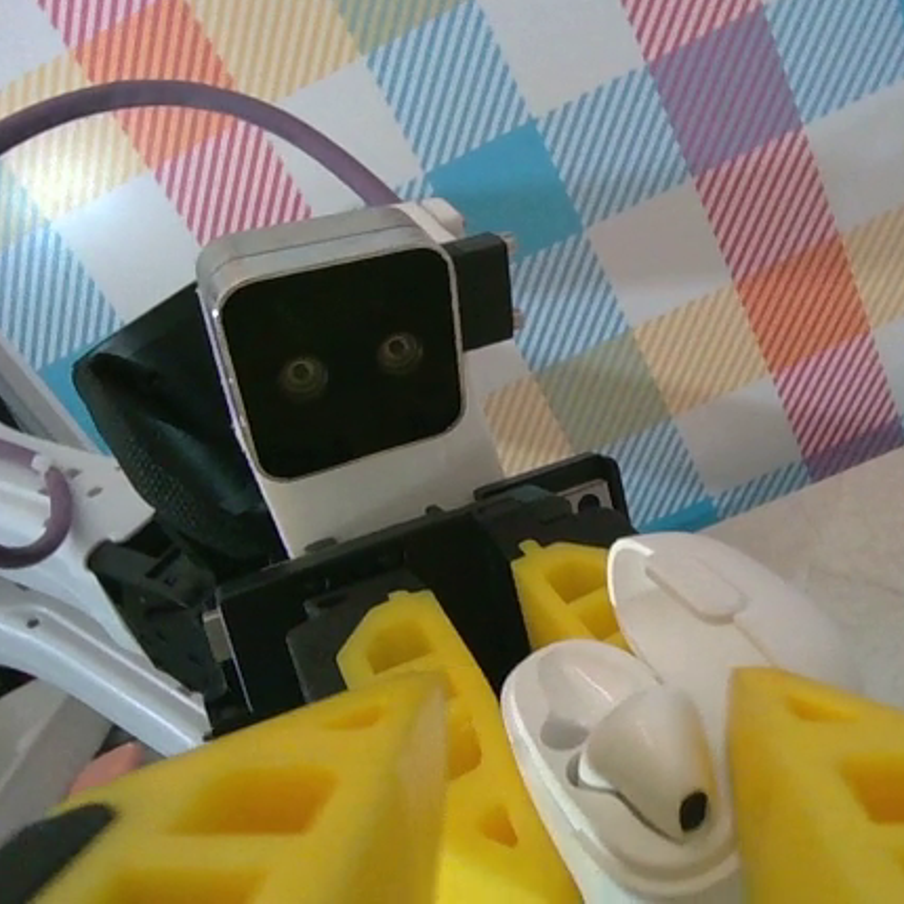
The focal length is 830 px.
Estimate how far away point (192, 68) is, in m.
0.557
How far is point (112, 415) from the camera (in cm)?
21.6
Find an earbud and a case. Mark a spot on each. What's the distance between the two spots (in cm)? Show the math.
Earbud: pixel (650, 755), depth ≈ 9.4 cm
Case: pixel (562, 726), depth ≈ 10.9 cm
Offset in the image plane ≈ 1.1 cm
Depth offset = 10.9 - 9.4 = 1.5 cm
Total distance = sqrt(offset in the image plane^2 + depth offset^2) = sqrt(1.1^2 + 1.5^2) = 1.9 cm
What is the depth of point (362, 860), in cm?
6.1
